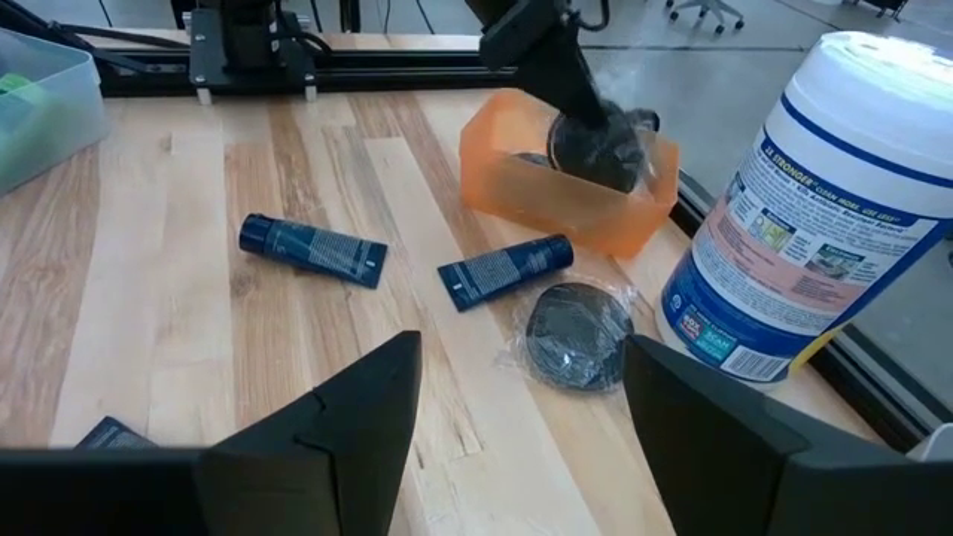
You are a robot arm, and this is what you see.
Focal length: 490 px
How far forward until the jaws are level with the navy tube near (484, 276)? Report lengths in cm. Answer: 25.0
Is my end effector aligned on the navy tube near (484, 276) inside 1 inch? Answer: no
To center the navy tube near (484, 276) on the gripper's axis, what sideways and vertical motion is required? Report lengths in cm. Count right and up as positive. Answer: [-0.5, -7.9]
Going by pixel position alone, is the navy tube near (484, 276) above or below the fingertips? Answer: above
